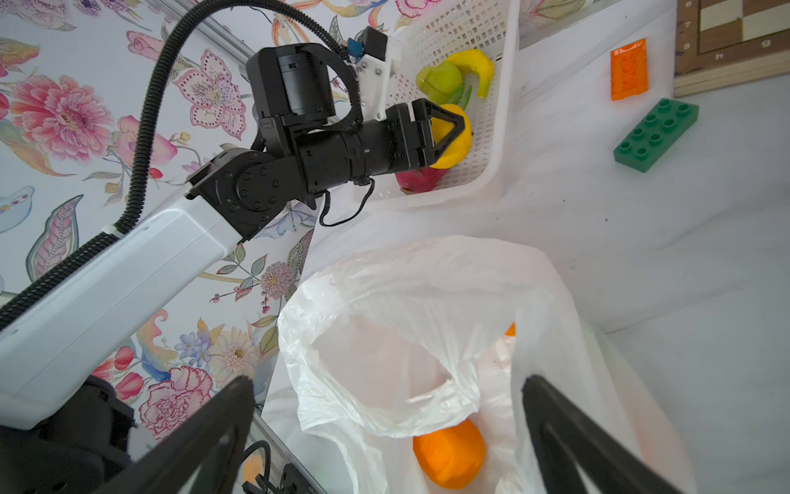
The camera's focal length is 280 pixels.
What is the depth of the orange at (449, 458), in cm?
28.8
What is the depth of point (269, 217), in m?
0.241
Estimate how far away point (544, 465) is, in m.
0.084
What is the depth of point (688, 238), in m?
0.252
